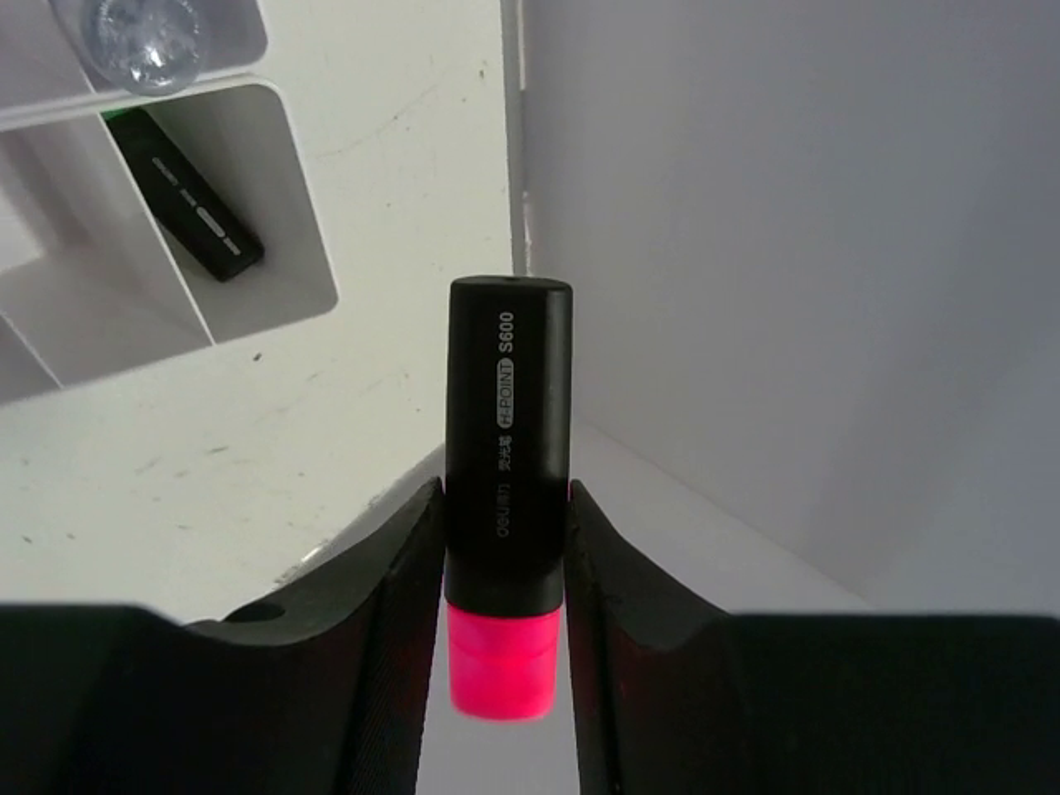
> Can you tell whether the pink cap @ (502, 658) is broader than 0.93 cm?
Yep.
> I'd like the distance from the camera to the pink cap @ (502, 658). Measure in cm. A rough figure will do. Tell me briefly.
From the viewpoint of this photo, the pink cap @ (502, 658) is 13 cm away.
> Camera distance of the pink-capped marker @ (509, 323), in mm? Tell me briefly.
Seen from the camera, the pink-capped marker @ (509, 323) lies at a depth of 126 mm.
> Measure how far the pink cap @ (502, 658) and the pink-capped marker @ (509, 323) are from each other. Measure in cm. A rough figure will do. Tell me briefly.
The pink-capped marker @ (509, 323) lies at a distance from the pink cap @ (502, 658) of about 7 cm.
